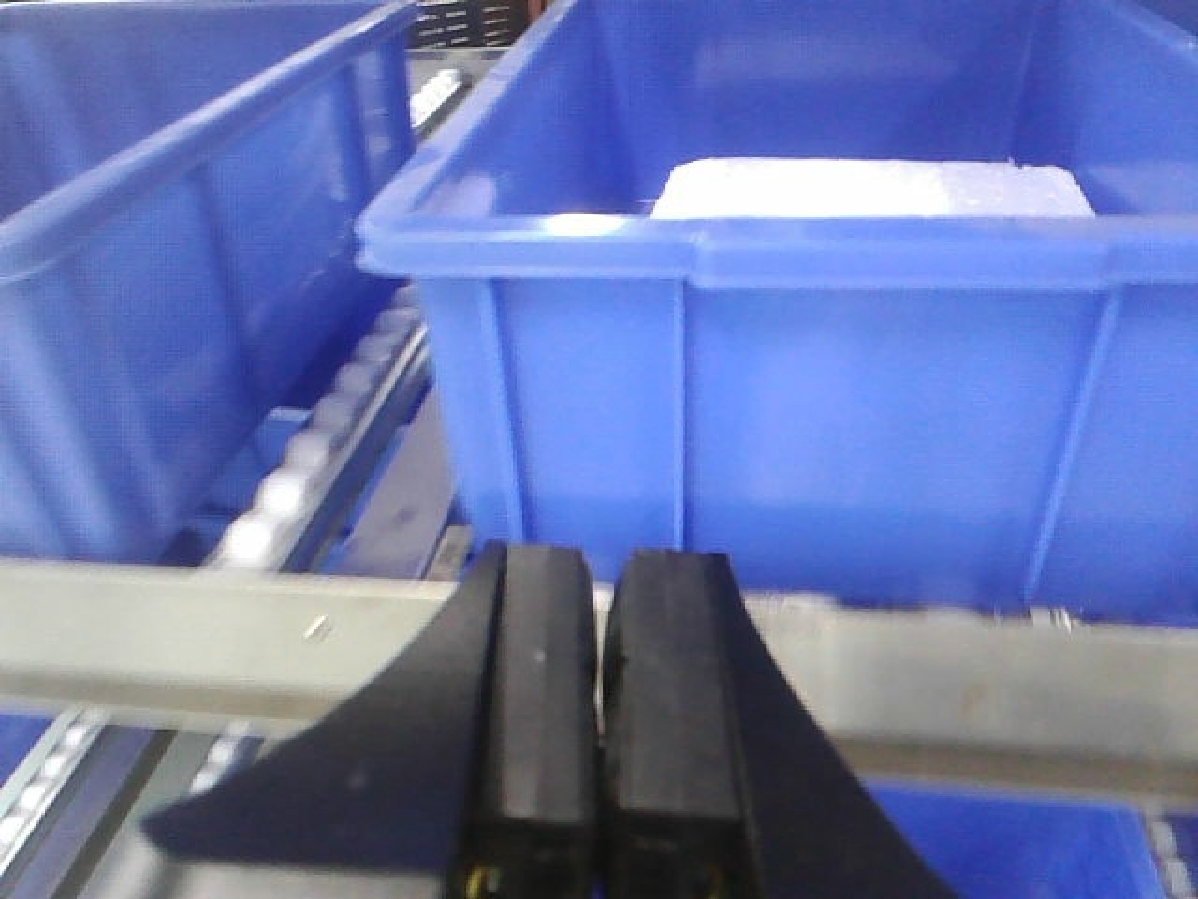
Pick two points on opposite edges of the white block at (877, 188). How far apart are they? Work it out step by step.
Real size ≈ 25.0 cm
Opposite edges: (663, 188), (1079, 188)
Size in the image = 1079 − 663 = 416 px
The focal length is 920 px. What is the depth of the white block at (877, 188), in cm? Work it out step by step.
Distance from the camera = focal length × real size / size in the image = 920 × 25.0 / 416 = 55.3 cm
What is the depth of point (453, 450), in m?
0.390
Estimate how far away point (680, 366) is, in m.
0.343
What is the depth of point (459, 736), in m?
0.078
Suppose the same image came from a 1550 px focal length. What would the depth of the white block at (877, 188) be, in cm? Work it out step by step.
Distance from the camera = focal length × real size / size in the image = 1550 × 25.0 / 416 = 93.1 cm
